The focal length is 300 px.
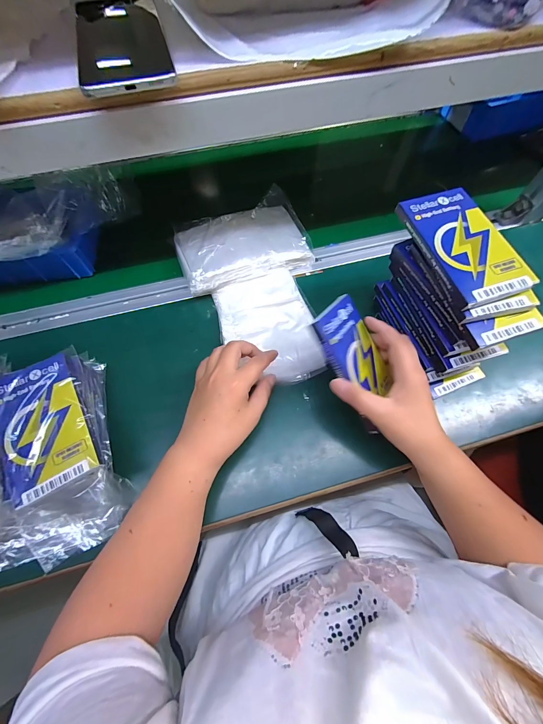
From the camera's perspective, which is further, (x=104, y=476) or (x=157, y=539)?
(x=104, y=476)

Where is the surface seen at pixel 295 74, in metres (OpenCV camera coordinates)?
(0.022, -0.258, 0.265)

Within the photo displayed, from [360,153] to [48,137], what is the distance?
0.77 meters

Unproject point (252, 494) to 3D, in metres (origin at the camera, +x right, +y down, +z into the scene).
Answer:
(-0.021, 0.146, 0.325)

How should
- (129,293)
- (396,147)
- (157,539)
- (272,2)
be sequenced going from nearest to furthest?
(157,539) < (272,2) < (129,293) < (396,147)

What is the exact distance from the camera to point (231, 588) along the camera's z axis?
343mm

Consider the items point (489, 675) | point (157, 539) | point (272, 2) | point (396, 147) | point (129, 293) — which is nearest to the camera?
point (489, 675)

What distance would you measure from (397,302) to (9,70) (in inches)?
16.56

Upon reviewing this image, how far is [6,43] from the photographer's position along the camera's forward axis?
0.799ft

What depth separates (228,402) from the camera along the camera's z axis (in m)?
0.28

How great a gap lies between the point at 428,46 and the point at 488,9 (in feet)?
0.22

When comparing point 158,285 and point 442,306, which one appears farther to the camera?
point 158,285

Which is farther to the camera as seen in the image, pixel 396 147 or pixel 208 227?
pixel 396 147

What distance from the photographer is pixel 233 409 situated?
0.942ft

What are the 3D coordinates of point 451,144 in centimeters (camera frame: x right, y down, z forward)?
(38.6, -46.7, 63.2)

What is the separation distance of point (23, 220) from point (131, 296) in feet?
0.46

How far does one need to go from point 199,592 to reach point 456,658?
306mm

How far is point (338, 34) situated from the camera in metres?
0.26

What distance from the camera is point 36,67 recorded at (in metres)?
0.25

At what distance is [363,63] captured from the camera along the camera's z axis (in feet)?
0.90

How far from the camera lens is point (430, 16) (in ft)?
0.83

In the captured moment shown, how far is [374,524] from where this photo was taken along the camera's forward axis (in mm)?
364

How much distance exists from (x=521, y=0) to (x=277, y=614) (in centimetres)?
56.0
